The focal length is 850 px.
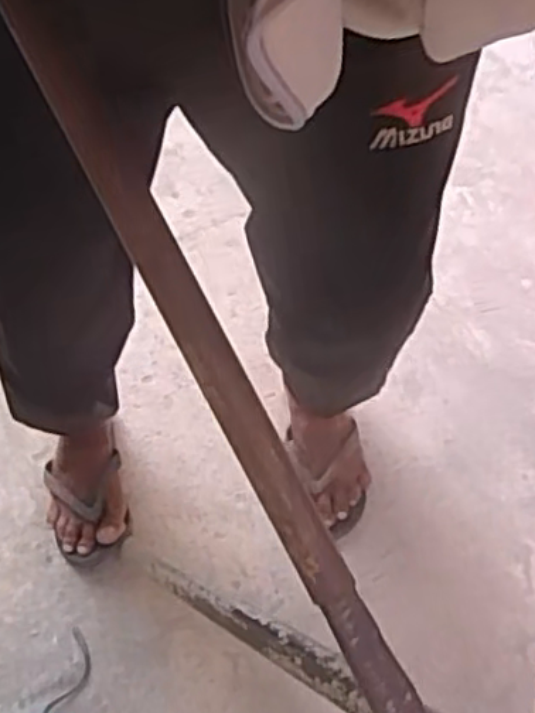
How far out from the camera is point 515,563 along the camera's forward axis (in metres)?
1.04

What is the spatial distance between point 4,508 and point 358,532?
0.45 meters

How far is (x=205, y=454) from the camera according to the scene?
1.11 metres

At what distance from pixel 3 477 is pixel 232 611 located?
510 mm

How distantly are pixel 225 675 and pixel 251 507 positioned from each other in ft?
0.71

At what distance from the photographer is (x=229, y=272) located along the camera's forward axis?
126.4 centimetres

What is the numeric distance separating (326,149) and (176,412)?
0.53 meters

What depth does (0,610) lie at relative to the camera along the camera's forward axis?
97.3 cm

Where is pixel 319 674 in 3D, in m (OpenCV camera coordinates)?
(0.034, 0.211, 0.544)

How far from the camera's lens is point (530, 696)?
0.95 m

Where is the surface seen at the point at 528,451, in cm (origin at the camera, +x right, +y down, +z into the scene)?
(33.7, 12.9, 112.9)

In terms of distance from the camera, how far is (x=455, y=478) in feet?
3.65

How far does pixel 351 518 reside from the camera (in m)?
1.04

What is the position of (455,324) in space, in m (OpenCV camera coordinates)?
(0.259, -0.038, 1.226)

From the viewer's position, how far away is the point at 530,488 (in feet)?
3.62

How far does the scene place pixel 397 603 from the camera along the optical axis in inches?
39.97

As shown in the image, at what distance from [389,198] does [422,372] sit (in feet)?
1.72
